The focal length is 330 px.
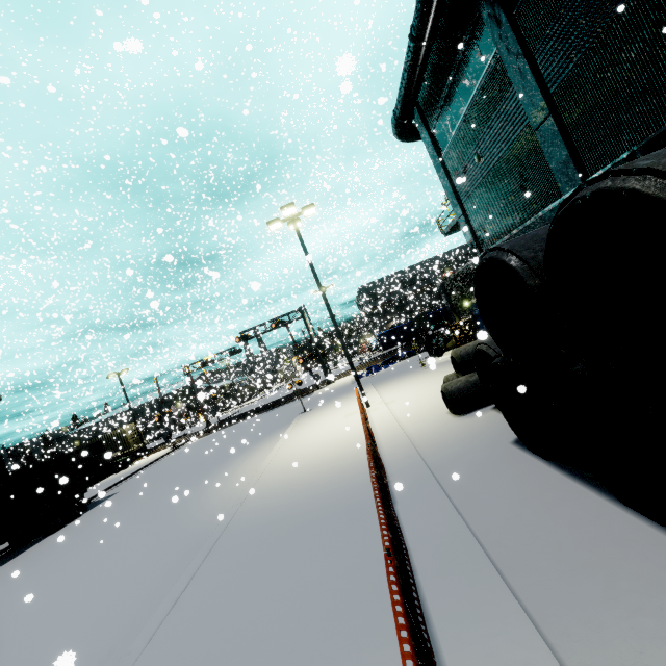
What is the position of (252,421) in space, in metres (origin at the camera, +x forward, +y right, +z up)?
(31.78, -7.70, -8.49)

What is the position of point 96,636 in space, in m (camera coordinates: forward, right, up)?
(6.20, -4.41, -5.65)

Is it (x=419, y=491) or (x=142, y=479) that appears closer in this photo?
(x=419, y=491)

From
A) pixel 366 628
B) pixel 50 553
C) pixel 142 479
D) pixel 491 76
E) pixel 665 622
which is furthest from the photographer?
pixel 142 479

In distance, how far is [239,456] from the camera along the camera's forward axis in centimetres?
1770

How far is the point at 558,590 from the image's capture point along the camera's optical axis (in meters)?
3.41

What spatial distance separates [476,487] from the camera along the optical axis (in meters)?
5.83

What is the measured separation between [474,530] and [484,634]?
177 cm

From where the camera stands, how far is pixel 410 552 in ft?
15.2

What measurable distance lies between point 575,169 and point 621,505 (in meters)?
10.4

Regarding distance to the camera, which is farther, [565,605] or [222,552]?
[222,552]

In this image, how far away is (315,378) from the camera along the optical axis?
34125mm

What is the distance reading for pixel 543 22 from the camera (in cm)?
980

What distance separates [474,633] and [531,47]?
1481 cm

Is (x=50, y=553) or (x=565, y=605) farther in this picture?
(x=50, y=553)

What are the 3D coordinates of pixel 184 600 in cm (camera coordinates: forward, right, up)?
(568, -253, -457)

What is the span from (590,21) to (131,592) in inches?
697

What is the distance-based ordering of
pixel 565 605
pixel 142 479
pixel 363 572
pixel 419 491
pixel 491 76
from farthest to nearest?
pixel 142 479, pixel 491 76, pixel 419 491, pixel 363 572, pixel 565 605

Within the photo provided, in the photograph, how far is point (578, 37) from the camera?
29.6 ft

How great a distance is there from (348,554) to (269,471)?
695 cm

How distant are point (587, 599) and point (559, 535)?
37.6 inches

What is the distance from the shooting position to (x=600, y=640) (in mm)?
2832

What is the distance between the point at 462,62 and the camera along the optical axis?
1409cm
